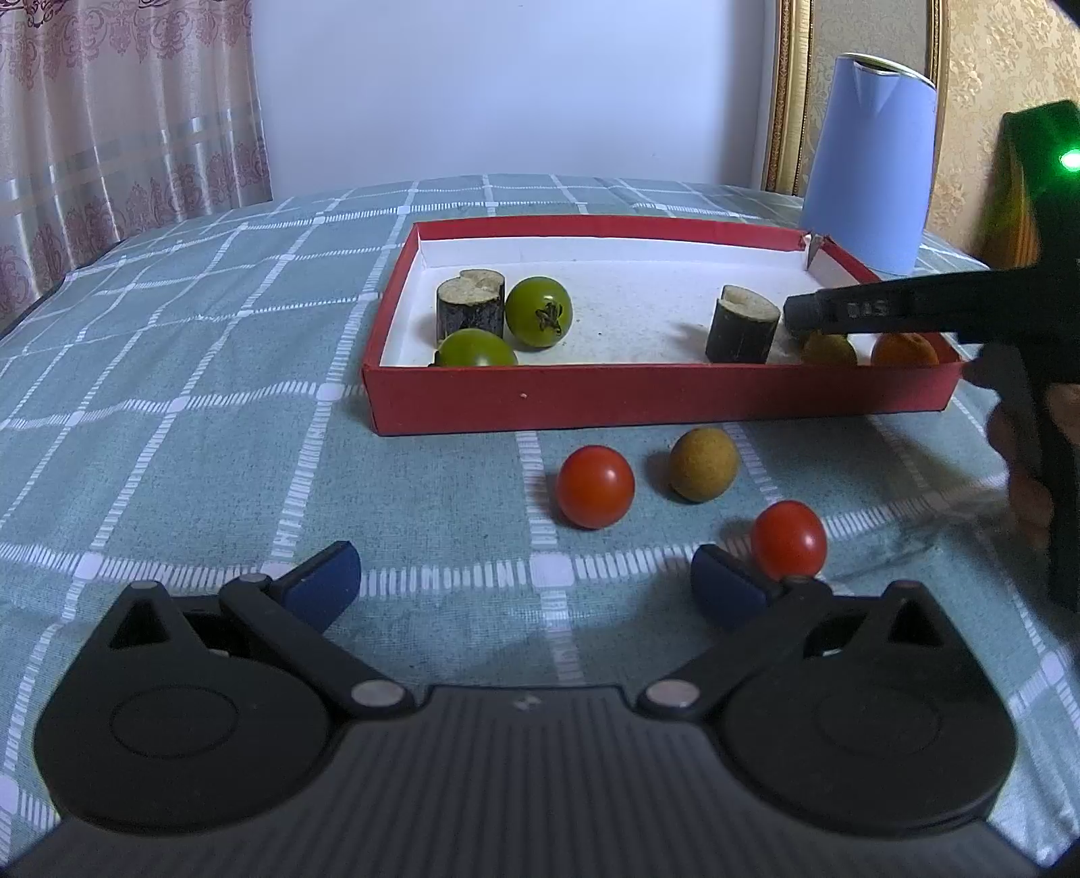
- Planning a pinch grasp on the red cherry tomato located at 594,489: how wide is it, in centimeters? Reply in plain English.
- About 2.5 cm.
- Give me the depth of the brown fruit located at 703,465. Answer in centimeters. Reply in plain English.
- Estimated at 16.5 cm.
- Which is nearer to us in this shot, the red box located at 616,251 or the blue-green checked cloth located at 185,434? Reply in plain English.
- That's the blue-green checked cloth.
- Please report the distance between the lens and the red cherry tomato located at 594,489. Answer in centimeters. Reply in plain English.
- It's roughly 15.5 cm from the lens.
